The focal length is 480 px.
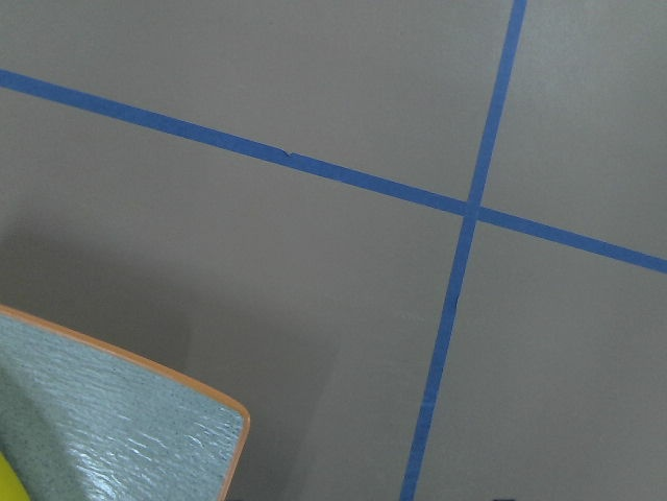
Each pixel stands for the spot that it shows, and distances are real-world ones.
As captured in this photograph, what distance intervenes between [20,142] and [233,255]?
0.142 m

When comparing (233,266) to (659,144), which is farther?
(659,144)

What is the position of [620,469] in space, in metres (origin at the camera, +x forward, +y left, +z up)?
(0.365, -0.218, -0.164)

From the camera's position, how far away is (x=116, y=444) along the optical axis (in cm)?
25.3

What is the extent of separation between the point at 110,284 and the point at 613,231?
35.4 cm

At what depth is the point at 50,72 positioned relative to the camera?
0.290 metres

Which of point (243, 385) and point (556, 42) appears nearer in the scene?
point (243, 385)

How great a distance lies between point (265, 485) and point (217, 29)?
29.5 cm

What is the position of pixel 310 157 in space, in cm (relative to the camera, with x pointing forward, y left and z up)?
(31.9, 1.5, 6.3)

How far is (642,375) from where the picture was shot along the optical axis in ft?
1.207

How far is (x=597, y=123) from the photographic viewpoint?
35.9cm

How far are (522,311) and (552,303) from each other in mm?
25

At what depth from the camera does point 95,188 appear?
29.5 centimetres

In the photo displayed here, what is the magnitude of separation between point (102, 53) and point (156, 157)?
2.75 inches

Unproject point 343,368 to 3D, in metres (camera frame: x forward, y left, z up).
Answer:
(0.324, -0.007, -0.078)

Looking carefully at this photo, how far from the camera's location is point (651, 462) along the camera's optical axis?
370mm

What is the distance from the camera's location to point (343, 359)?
32.4cm

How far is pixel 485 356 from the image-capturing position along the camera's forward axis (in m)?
0.343

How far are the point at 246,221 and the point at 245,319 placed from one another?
0.063 meters

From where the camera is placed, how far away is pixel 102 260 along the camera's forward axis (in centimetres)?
29.6

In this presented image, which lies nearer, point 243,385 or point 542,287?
point 243,385
